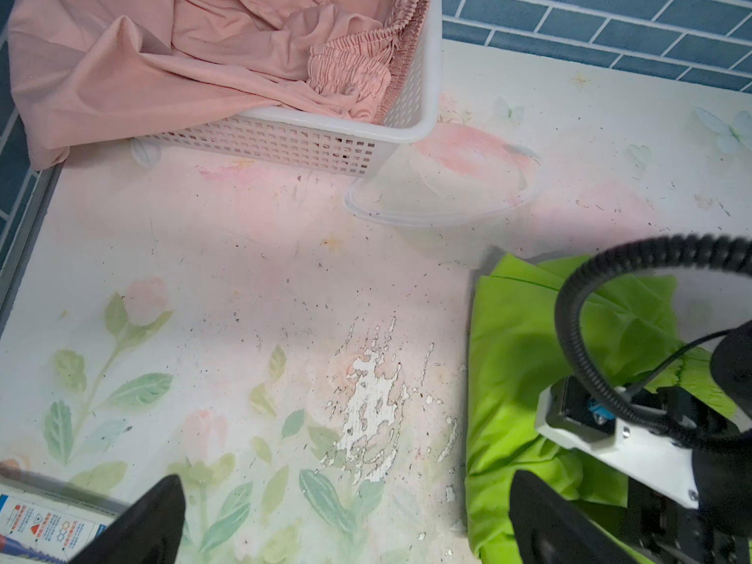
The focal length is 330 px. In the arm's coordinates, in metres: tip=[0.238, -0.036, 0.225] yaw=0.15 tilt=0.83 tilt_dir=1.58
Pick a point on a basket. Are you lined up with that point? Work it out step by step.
Basket: at (290, 137)
Spot straight below the gripper: (305, 446)
Offset right in the image: about -0.025 m
Offset up in the image: about 0.258 m
Image right, in the arm's axes = (cos(yaw), sin(yaw)) = (cos(0.15), sin(0.15)) = (0.989, 0.149)
Image up, in the arm's axes = (-sin(yaw), cos(yaw)) = (-0.149, 0.989)
Move = offset right * image right + offset up * image up = -0.025 * (0.989, 0.149) + 0.258 * (-0.149, 0.989) = (-0.063, 0.251) m
Goal = tip + move = (0.238, -0.036) + (-0.063, 0.251) = (0.175, 0.215) m
Length of the move = sqrt((-0.063)^2 + 0.251^2) = 0.259 m
Lined up (within 0.02 m)? 0.259 >= 0.02, so no
